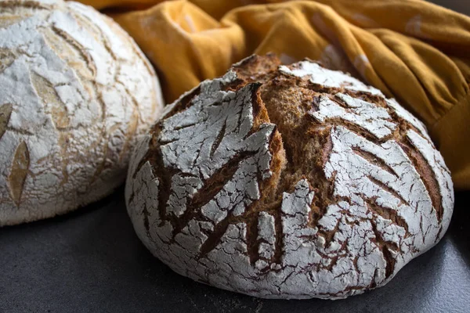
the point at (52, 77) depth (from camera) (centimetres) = 49.0
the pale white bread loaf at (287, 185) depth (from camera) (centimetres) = 42.3
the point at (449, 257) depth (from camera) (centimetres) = 47.9
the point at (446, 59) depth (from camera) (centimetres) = 51.5
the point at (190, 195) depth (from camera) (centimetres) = 43.0
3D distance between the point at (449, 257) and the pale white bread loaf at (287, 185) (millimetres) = 149
